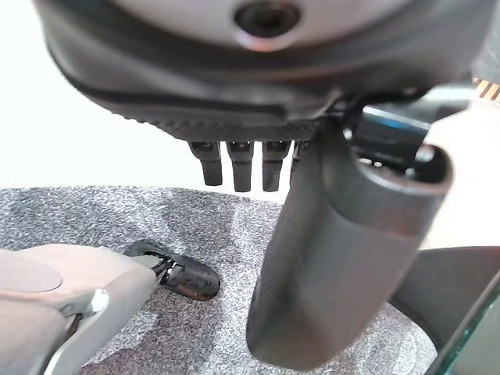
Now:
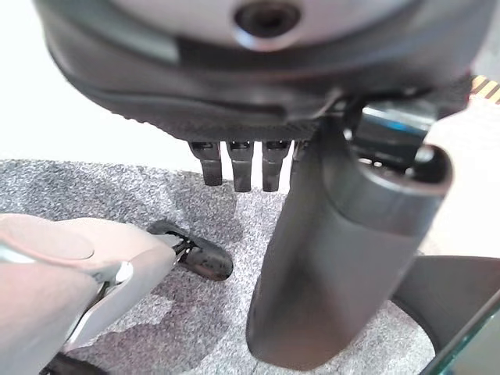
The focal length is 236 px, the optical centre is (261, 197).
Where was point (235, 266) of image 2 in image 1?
[222, 282]
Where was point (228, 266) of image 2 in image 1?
[214, 283]
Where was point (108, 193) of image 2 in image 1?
[80, 217]
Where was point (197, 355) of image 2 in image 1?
out of view
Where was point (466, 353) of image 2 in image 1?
[466, 352]
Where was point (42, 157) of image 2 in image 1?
[9, 185]
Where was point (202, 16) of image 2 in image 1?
on the gripper
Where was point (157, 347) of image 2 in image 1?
out of view
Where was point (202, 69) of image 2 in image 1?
on the gripper
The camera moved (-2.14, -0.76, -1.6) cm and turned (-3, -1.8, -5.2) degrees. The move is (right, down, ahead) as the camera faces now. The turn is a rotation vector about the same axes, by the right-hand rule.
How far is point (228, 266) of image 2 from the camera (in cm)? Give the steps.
Same point in image 1: (214, 283)
Lens distortion: small
Without the rotation = (214, 283) rotated by (3, 1.8, 5.2) degrees = (216, 265)
Shift in x = 216 − 228 = -12 px
Pixels from centre = 216 − 261 = -45 px
Depth = (focal length × move right − pixels from centre × move ahead) ÷ shift = (236 × (-2.14) − (-45) × (-1.6)) ÷ (-12) = (-505.04 − 72) ÷ (-12) = -577.04 ÷ (-12) = 48.1 cm
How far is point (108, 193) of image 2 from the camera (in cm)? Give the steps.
Same point in image 1: (80, 217)
Lens distortion: small
Without the rotation = (80, 217) rotated by (3, 1.8, 5.2) degrees = (91, 189)
Shift in x = 91 − 108 = -17 px
Pixels from centre = 91 − 261 = -170 px
Depth = (focal length × move right − pixels from centre × move ahead) ÷ shift = (236 × (-2.14) − (-170) × (-1.6)) ÷ (-17) = (-505.04 − 272) ÷ (-17) = -777.04 ÷ (-17) = 45.7 cm
